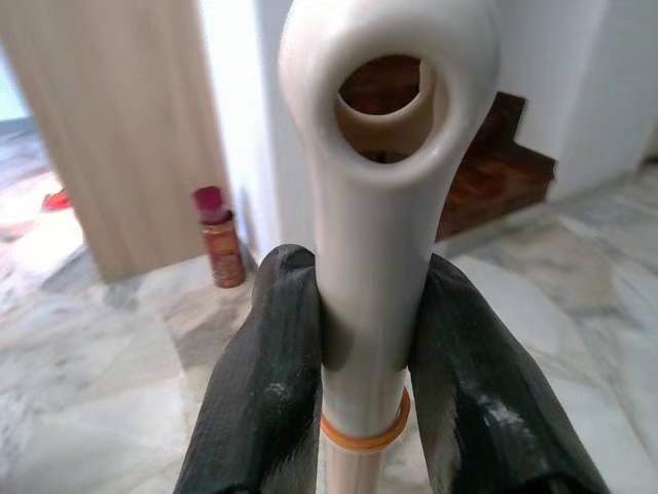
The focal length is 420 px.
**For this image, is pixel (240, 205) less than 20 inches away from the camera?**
no

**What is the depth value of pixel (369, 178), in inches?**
2.4 inches.

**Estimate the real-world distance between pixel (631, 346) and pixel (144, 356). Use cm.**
Around 118.8 centimeters.

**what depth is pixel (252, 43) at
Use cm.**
Around 79.2 centimeters.

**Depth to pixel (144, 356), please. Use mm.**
It's 1024 millimeters away.

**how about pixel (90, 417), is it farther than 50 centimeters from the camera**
yes

